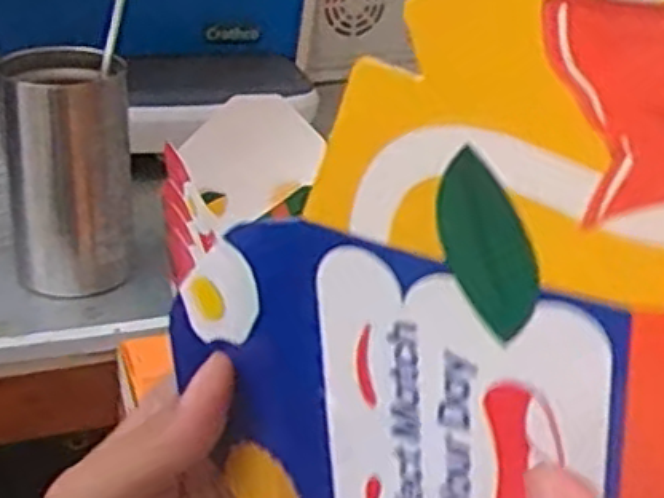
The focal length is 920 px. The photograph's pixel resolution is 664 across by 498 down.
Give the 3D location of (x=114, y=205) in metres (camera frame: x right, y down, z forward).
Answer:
(-0.152, -0.031, 0.639)

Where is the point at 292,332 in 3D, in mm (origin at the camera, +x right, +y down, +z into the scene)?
(-8, 18, 198)

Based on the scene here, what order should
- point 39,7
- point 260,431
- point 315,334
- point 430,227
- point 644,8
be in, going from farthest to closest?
point 39,7 > point 260,431 > point 315,334 > point 430,227 > point 644,8

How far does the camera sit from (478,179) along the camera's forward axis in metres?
0.156

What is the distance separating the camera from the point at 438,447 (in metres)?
0.184

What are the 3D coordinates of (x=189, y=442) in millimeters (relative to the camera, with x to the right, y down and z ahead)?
(-33, 45, 215)

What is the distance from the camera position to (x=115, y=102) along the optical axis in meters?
0.604

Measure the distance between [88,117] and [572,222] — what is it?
505 mm

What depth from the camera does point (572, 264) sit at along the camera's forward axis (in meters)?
0.154

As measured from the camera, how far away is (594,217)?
0.149 m

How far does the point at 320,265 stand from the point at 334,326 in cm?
1.4

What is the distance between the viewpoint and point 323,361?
0.635ft

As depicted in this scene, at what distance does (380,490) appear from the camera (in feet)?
0.643

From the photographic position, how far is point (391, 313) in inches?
6.95

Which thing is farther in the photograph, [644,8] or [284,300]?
[284,300]

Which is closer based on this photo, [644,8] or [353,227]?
[644,8]

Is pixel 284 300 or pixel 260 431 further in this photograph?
pixel 260 431

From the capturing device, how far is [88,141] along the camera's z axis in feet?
2.024

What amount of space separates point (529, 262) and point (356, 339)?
0.140 feet

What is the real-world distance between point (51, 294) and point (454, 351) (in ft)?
1.756

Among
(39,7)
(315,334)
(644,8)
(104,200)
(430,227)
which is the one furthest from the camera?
(39,7)

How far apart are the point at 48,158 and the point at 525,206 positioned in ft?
1.728

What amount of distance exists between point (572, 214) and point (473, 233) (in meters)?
0.018
